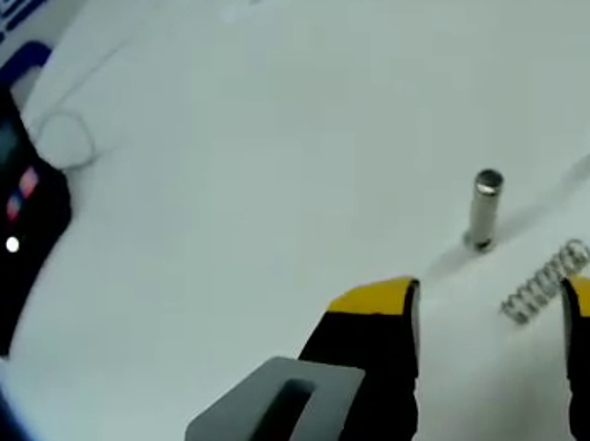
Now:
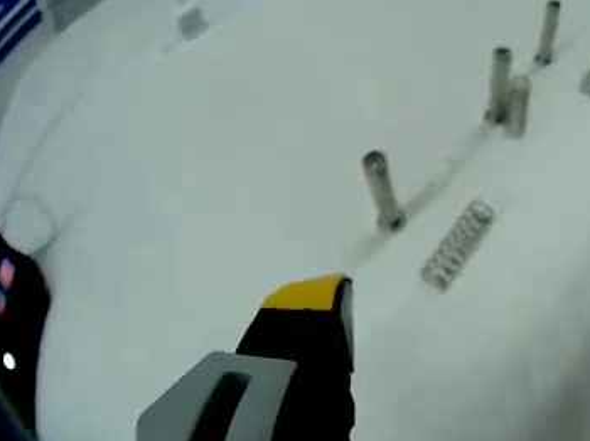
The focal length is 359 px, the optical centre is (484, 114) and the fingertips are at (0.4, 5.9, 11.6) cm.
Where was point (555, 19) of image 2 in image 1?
out of view
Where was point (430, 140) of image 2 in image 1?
[535, 163]
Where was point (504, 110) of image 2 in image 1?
out of view
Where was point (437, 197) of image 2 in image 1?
[533, 226]
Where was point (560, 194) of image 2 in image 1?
out of view
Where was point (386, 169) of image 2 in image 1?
[499, 192]
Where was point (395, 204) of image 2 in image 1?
[492, 228]
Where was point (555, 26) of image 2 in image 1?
out of view
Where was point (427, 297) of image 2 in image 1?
[504, 331]
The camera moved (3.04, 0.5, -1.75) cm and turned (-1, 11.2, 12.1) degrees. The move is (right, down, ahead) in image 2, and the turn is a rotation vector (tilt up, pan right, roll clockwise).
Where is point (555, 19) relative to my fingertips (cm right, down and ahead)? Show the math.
In image 1: out of view, so can't triangulate
Depth by eye ≈ 28.0 cm
Right of the camera ≈ 5.8 cm
Down from the camera ≈ -7.7 cm
Offset = (right, down, depth) − fingertips = (5.8, -7.7, 28.0) − (0.4, 5.9, 11.6) = (5.4, -13.6, 16.4) cm
Between the fingers? no
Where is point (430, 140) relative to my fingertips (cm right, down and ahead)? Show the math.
In image 1: (535, 163)
Lens distortion: small
Corrected for the turn = (535, 163) rotated by (1, -11.2, -12.1) degrees = (473, 152)
Shift in x = 473 − 430 = 43 px
Pixels from centre = 473 − 484 = -11 px
Depth = (focal length × move right − pixels from centre × move ahead) / shift = (359 × 3.04 − (-11) × (-1.75)) / 43 = (1091.36 − 19.25) / 43 = 1072.11 / 43 = 24.9 cm
Right of the camera = (x − centre x) × depth / focal length = (430 − 484) × 24.9 / 359 = -3.7 cm
Down from the camera = (y − centre y) × depth / focal length = (140 − 114) × 24.9 / 359 = 1.8 cm
Offset = (right, down, depth) − fingertips = (-3.7, 1.8, 24.9) − (0.4, 5.9, 11.6) = (-4.1, -4.1, 13.3) cm
Between the fingers? no
